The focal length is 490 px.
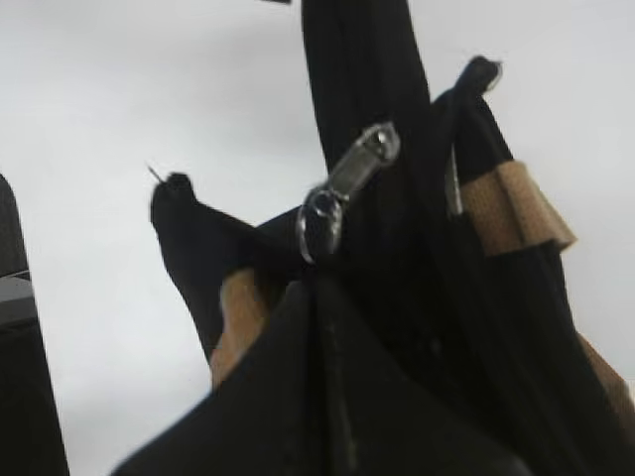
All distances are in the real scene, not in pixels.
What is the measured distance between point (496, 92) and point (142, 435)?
32.1 centimetres

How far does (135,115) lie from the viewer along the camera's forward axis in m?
0.339

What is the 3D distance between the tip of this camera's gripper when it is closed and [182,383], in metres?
0.208

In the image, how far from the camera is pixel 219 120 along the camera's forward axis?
0.339 m

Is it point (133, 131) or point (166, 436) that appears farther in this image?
point (133, 131)

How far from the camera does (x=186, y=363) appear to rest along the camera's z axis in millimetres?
300

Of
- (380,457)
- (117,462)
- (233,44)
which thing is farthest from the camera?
(233,44)

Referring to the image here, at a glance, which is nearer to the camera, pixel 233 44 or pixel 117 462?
pixel 117 462

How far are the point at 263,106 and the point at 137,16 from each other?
0.382 ft

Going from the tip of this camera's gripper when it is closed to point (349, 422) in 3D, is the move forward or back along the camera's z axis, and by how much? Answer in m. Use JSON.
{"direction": "back", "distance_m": 0.056}

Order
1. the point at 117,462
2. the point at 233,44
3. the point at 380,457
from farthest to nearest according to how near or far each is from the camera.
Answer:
the point at 233,44 > the point at 117,462 > the point at 380,457

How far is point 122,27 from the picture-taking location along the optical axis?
0.355 m

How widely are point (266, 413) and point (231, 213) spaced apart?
0.262 m

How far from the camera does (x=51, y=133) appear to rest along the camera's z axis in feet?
1.100

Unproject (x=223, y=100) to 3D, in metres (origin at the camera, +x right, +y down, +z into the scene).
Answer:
(-0.067, -0.084, 0.342)

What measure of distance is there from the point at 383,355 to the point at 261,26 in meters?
0.320

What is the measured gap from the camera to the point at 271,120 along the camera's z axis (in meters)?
0.339

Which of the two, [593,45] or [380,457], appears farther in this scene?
[593,45]

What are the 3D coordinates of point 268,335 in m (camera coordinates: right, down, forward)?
(-0.010, 0.022, 0.091)

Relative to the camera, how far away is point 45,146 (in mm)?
333

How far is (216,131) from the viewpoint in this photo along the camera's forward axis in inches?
13.25

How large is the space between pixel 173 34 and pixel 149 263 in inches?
6.56

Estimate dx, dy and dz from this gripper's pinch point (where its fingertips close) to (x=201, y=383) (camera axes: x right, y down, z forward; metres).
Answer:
(-0.070, 0.074, 0.176)

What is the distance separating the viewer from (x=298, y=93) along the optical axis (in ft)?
1.125

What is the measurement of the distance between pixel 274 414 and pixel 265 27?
0.333 meters

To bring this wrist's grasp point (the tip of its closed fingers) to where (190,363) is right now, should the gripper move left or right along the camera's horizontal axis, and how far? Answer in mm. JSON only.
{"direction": "left", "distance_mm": 78}

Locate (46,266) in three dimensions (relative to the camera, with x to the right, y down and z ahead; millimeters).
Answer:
(-175, 29, 314)
